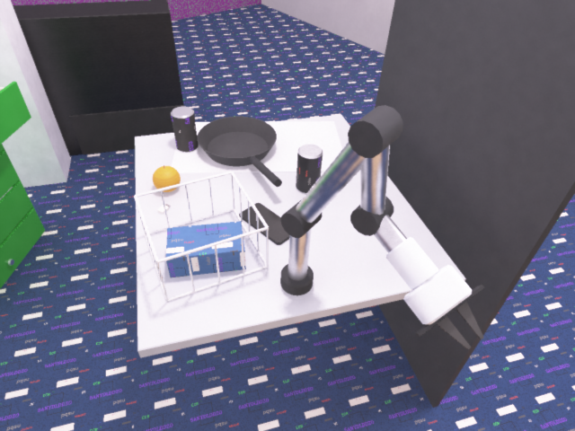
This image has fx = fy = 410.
How far from the camera would you say the pan at [239, 143] is, in centimeters? Roughly is fine.
129 centimeters

How much farther from the viewer is the can at [308, 166] than the box at [205, 257], in centimeters? Roughly is fine.
19 centimeters

Between the spot at pixel [362, 176] and the spot at pixel [395, 220], which is at greater depth?
the spot at pixel [395, 220]

For this image, determine the depth of the spot at pixel [26, 409]. Use centimeters. Roughly is fine.
138 centimeters

From the camera's point of view, which is nearer: the spot at pixel [58, 153] or the spot at pixel [509, 197]?
the spot at pixel [509, 197]

Which object, the spot at pixel [398, 286] or the spot at pixel [115, 92], has more distance to the camera?
the spot at pixel [115, 92]

